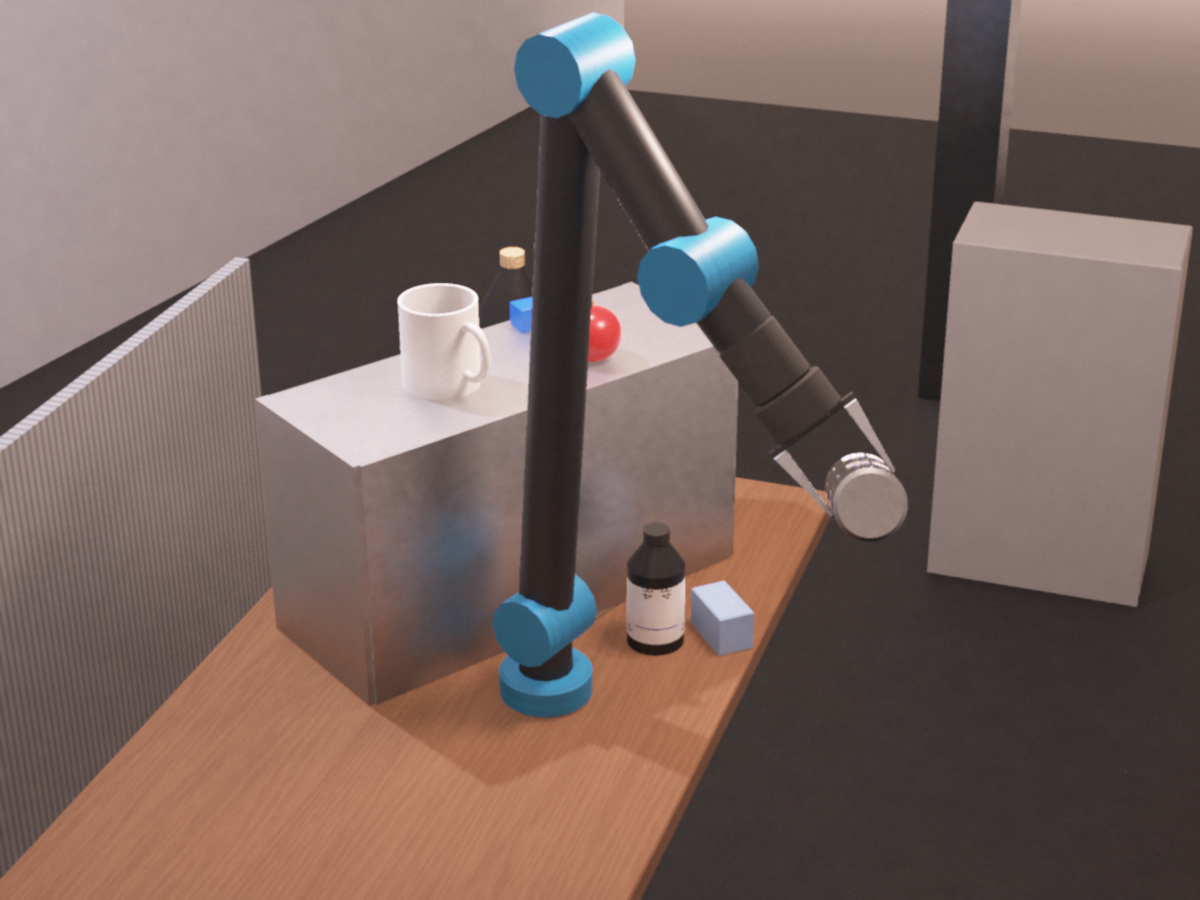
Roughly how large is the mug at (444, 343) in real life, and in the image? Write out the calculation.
Real size ≈ 13.1 cm
Edges: (441, 284), (448, 399)
Size in pixels = √((448 - 441)² + (399 - 284)²) = 115 px
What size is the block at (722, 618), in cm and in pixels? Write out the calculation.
Real size ≈ 8.4 cm
Edges: (714, 583), (730, 652)
Size in pixels = √((730 - 714)² + (652 - 583)²) = 71 px
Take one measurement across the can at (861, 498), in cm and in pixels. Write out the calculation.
Real size ≈ 6.4 cm
Edges: (833, 513), (898, 480)
Size in pixels = √((898 - 833)² + (513 - 480)²) = 73 px
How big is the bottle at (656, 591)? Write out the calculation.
Real size ≈ 15.3 cm
Edges: (656, 522), (656, 655)
Size in pixels = 655 - 522 = 133 px
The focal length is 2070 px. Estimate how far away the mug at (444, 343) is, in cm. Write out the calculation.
Depth = focal length · real size / size in pixels = 2070 · 13.1 / 115 = 235.8 cm
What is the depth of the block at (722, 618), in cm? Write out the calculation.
Depth = focal length · real size / size in pixels = 2070 · 8.4 / 71 = 244.9 cm
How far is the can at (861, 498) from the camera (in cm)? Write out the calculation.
Depth = focal length · real size / size in pixels = 2070 · 6.4 / 73 = 181.5 cm
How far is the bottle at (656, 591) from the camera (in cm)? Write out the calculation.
Depth = focal length · real size / size in pixels = 2070 · 15.3 / 133 = 238.1 cm
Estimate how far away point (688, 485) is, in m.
2.407
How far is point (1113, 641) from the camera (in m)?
4.064
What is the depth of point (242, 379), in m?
2.830
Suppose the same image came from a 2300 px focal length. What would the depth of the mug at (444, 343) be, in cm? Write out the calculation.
Depth = focal length · real size / size in pixels = 2300 · 13.1 / 115 = 262.0 cm
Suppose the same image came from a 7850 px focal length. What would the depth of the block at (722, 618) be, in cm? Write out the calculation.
Depth = focal length · real size / size in pixels = 7850 · 8.4 / 71 = 928.7 cm
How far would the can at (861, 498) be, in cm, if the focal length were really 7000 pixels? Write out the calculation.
Depth = focal length · real size / size in pixels = 7000 · 6.4 / 73 = 613.7 cm
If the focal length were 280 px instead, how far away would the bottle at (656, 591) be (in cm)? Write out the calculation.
Depth = focal length · real size / size in pixels = 280 · 15.3 / 133 = 32.2 cm
